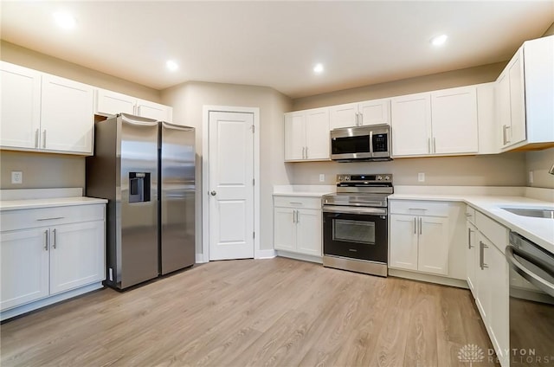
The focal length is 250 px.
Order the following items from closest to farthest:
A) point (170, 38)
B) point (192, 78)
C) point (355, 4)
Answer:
point (355, 4), point (170, 38), point (192, 78)

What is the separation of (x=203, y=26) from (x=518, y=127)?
2.77 meters

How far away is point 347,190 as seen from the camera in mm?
3566

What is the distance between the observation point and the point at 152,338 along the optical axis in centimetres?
177

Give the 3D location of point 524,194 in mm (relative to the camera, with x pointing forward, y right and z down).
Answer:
(2670, 2663, 117)

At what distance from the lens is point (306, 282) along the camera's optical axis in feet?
8.91

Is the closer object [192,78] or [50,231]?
[50,231]

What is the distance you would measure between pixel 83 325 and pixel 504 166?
14.3 feet

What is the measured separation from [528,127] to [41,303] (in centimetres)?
423

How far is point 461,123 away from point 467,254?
142 cm

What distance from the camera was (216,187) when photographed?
3434 millimetres

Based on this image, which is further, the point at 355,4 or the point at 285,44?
the point at 285,44

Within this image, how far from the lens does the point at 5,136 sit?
7.11ft

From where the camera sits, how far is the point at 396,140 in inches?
122

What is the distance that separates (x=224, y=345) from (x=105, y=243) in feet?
5.71

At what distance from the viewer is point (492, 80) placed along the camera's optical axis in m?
2.87

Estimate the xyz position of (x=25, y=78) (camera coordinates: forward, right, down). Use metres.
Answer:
(2.28, -2.31, -0.97)

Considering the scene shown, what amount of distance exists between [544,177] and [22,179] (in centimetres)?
499

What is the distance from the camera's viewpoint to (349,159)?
3.34 meters

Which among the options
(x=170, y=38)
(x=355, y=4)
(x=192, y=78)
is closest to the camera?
(x=355, y=4)

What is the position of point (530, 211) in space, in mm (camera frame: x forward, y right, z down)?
(1774, 1813, 201)

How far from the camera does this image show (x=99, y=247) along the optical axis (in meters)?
2.52
